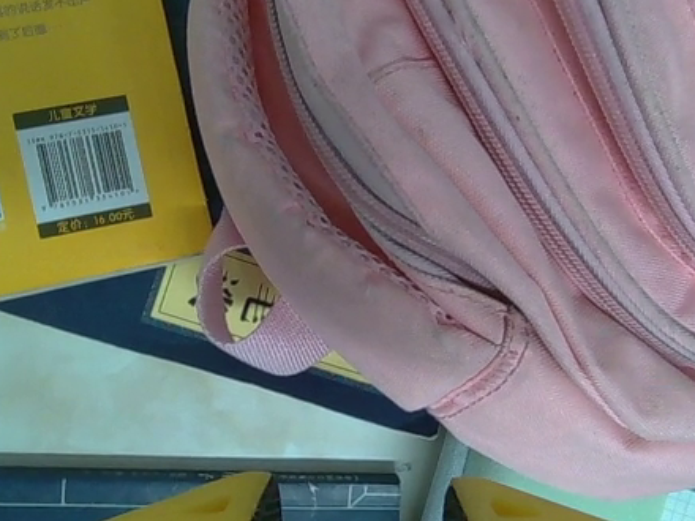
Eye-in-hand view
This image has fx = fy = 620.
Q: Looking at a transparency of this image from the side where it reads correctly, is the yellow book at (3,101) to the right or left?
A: left
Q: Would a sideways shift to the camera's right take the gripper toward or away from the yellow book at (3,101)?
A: away from
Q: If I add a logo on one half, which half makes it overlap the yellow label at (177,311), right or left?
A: left
